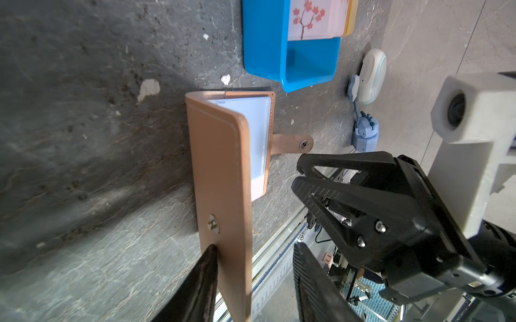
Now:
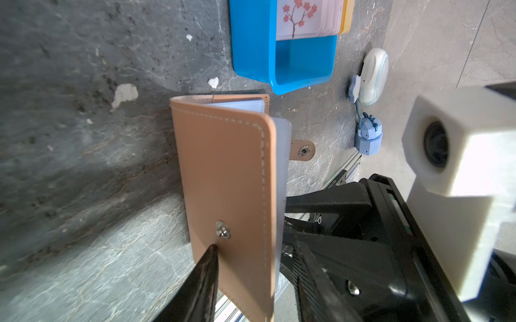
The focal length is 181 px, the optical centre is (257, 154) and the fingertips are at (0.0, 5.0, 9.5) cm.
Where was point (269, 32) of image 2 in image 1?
[282, 33]
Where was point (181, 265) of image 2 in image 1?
[191, 251]
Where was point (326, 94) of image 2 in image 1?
[326, 92]
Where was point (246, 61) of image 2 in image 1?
[257, 60]
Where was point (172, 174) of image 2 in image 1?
[187, 164]
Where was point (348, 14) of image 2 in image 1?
[351, 17]
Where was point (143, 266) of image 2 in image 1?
[158, 250]
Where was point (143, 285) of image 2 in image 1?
[157, 268]
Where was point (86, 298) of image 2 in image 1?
[109, 277]
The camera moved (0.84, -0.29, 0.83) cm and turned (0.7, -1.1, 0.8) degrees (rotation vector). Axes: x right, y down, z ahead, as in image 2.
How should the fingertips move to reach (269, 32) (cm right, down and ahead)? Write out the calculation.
Match in image 1: (282, 33)
Lens distortion: small
With the camera's turn undone = (282, 33) rotated by (-0.7, 1.1, -0.8) degrees = (284, 35)
Shift in x = 284 - 269 = 15 px
Pixels from centre = 284 - 257 = 27 px
Depth = (focal length * move right - pixels from centre * move ahead) / shift = (181 * 0.84 - 27 * 0.83) / 15 = (152.04 - 22.41) / 15 = 129.63 / 15 = 8.6 cm
Right of the camera ≈ 0.6 cm
Down from the camera ≈ -5.5 cm
Offset = (right, down, depth) - fingertips = (0.6, -5.5, 8.6) - (0.0, 5.0, 9.5) = (0.6, -10.5, -0.9) cm
Between the fingers? no
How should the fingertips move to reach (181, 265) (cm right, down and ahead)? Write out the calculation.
Match in image 1: (191, 251)
Lens distortion: small
With the camera's turn undone = (191, 251) rotated by (-0.7, 1.1, -0.8) degrees = (196, 254)
Shift in x = 196 - 181 = 15 px
Pixels from centre = 196 - 257 = -61 px
Depth = (focal length * move right - pixels from centre * move ahead) / shift = (181 * 0.84 - (-61) * 0.83) / 15 = (152.04 - (-50.63)) / 15 = 202.67 / 15 = 13.5 cm
Right of the camera ≈ -5.7 cm
Down from the camera ≈ 7.8 cm
Offset = (right, down, depth) - fingertips = (-5.7, 7.8, 13.5) - (0.0, 5.0, 9.5) = (-5.7, 2.8, 4.0) cm
Between the fingers? no
